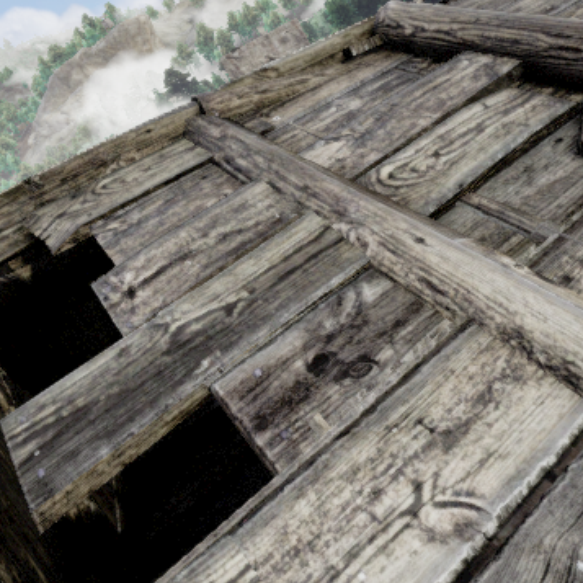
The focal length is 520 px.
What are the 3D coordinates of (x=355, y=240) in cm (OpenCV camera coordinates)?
(34, -28, 273)

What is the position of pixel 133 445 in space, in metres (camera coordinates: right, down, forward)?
(-0.64, 0.61, 2.41)

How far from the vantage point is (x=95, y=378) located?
2.68 meters

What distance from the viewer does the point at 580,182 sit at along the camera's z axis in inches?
103

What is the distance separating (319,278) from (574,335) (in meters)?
1.22

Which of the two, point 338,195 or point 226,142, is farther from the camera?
point 226,142

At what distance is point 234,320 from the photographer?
104 inches

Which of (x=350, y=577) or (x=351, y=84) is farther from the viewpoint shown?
(x=351, y=84)

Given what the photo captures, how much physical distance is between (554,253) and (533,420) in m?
0.85

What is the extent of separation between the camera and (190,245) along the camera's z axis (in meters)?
3.15

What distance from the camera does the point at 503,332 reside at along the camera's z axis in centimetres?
206

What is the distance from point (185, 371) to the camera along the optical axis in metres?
2.53

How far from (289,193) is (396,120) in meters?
0.96

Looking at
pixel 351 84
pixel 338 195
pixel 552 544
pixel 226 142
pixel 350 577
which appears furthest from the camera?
pixel 351 84

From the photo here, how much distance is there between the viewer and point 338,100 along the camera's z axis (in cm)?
405

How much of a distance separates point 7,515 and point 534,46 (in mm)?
4385

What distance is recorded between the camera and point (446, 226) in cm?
258

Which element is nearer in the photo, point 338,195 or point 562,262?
point 562,262

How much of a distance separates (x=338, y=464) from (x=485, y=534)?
54cm

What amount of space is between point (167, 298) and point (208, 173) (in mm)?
1219

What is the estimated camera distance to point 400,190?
2.91 m

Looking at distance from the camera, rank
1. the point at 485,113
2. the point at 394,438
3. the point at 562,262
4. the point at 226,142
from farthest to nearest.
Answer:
the point at 226,142, the point at 485,113, the point at 562,262, the point at 394,438

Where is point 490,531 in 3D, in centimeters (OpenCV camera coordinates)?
(62, 72, 164)
